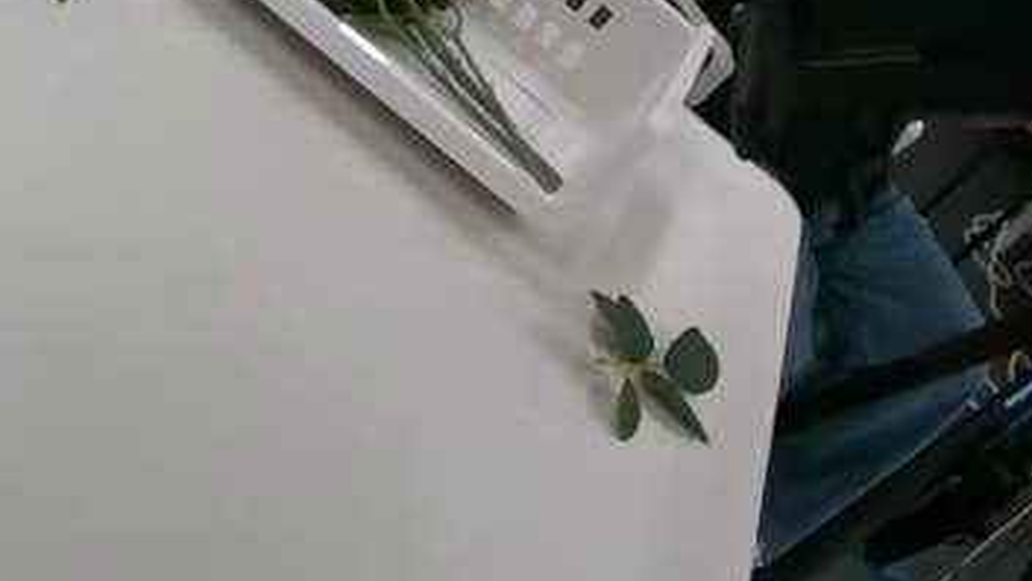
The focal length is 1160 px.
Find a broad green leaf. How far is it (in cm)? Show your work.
Pixel: (693, 365)
Endpoints: (674, 343), (714, 383)
Apparent span = √((714 - 674)² + (383 - 343)²) = 57 px
Actual span ≈ 3.7 cm
Depth = focal length × actual span / apparent span = 1160 × 3.7 / 57 = 75.3 cm
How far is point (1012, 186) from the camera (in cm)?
449.2
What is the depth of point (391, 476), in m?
0.54
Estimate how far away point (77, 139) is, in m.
0.58
